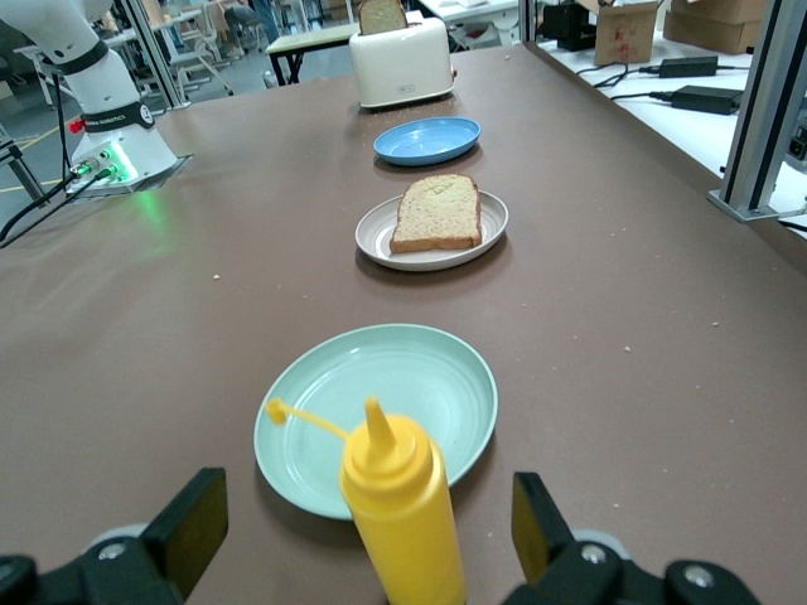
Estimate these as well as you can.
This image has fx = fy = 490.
| the mint-green plate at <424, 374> camera range | 44.1cm |
| the bottle at <394, 484> depth | 19.2cm |
| the mint-green plate sideways correction | 2.9cm to the right |
